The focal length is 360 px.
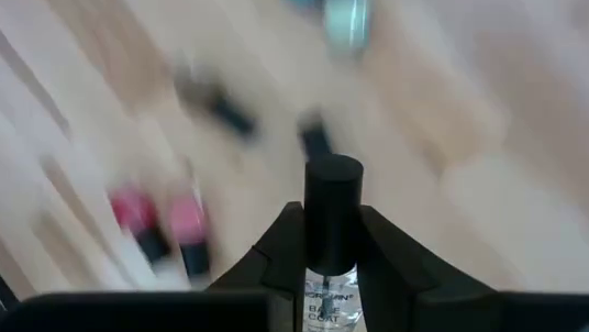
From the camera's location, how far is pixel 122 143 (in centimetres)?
25.2

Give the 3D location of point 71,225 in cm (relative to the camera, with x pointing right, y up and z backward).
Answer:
(-17.2, -4.6, -27.6)

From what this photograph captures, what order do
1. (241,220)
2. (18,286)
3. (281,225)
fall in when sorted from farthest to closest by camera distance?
1. (18,286)
2. (241,220)
3. (281,225)

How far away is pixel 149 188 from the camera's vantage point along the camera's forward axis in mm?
254

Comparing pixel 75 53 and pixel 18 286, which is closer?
pixel 75 53

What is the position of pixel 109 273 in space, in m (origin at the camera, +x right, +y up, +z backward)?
(-0.144, -0.083, -0.278)

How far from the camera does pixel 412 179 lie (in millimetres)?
209

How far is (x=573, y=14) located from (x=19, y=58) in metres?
0.357

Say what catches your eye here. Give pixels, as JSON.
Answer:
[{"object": "clear nail polish bottle", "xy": [331, 251]}]

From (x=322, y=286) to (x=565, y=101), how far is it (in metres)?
0.176

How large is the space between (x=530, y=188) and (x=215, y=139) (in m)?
0.188

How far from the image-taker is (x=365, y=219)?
92mm

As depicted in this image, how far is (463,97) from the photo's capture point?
19.5 centimetres

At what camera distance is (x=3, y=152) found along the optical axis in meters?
0.278

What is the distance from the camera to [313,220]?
0.303 ft

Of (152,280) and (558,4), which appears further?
(152,280)

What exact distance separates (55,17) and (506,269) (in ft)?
1.108

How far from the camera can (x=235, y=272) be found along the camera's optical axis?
2.58 inches
